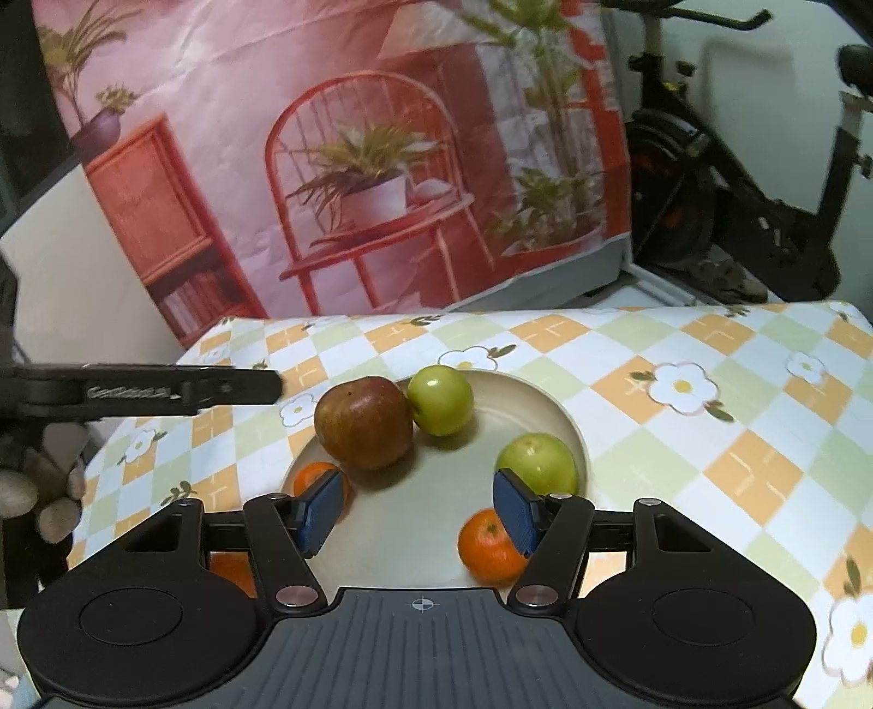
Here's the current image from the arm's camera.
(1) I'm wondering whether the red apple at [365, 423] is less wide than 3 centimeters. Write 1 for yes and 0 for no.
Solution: 0
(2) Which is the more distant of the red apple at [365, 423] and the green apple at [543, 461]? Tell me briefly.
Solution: the red apple
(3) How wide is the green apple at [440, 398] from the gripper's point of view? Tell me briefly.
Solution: Close to 4.1 centimeters.
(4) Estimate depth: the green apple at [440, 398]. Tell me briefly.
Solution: Depth: 26.2 centimeters.
